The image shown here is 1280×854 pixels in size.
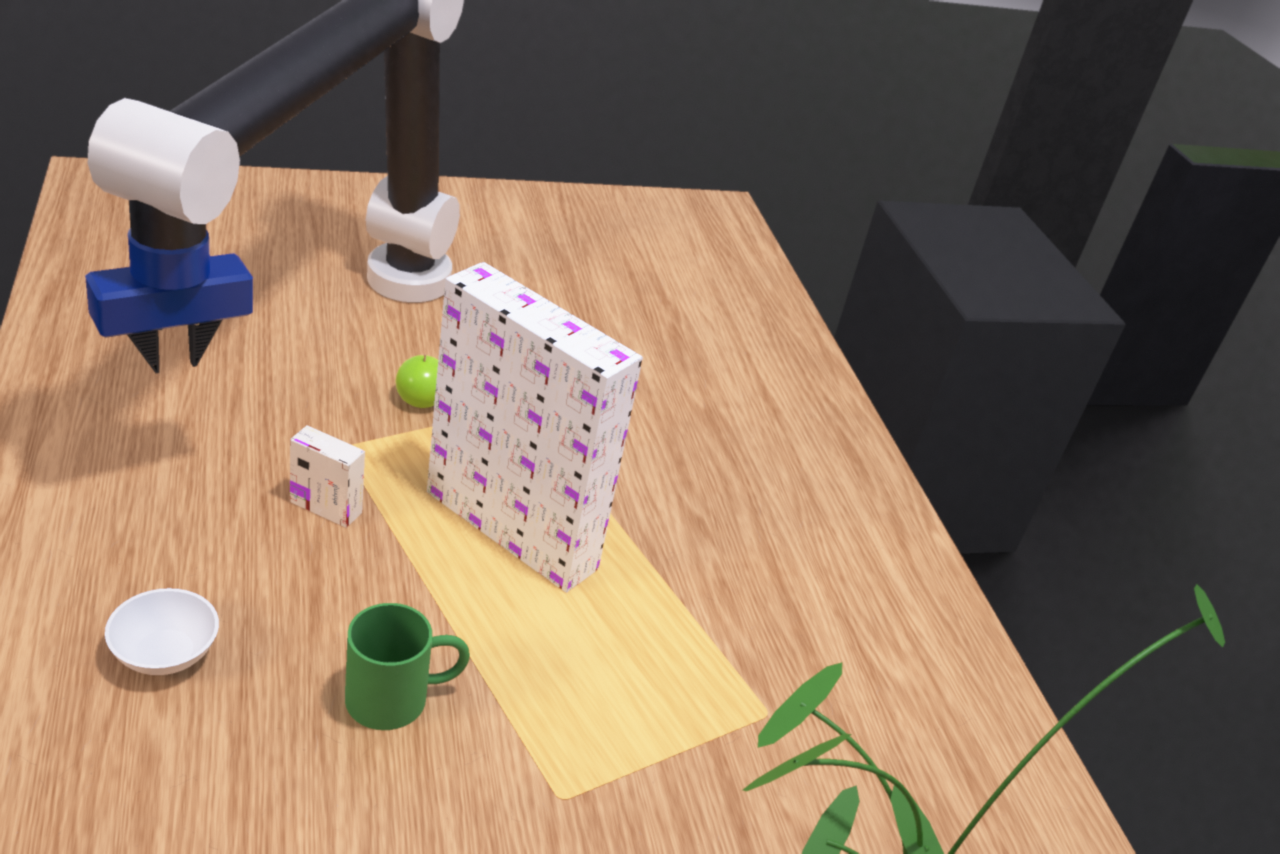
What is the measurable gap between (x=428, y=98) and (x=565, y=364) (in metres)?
0.514

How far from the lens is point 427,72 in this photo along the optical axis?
1465 millimetres

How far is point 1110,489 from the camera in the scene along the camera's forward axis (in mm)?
3048

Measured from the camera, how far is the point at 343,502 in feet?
4.226

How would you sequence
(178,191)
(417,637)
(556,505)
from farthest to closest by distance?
(556,505) → (417,637) → (178,191)

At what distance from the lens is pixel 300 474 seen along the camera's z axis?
1.293 metres

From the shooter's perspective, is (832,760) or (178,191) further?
(178,191)

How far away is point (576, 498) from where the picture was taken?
1.215 meters

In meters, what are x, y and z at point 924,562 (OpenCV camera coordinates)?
(0.324, 0.154, 1.423)

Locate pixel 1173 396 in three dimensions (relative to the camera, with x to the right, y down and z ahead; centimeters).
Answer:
(144.5, -8.3, 338.1)

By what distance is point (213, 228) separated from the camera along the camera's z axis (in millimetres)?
1724

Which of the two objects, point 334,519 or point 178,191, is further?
point 334,519

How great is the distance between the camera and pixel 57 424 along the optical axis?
1.358m

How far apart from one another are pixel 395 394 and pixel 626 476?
0.979ft

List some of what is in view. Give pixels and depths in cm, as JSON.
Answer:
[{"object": "mug", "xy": [396, 683], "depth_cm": 108.0}, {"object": "bowl", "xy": [162, 631], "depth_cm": 115.5}]

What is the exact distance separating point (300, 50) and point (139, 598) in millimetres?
546

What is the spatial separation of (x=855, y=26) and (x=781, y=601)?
15.241 feet

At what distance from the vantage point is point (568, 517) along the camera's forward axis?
1.234 meters
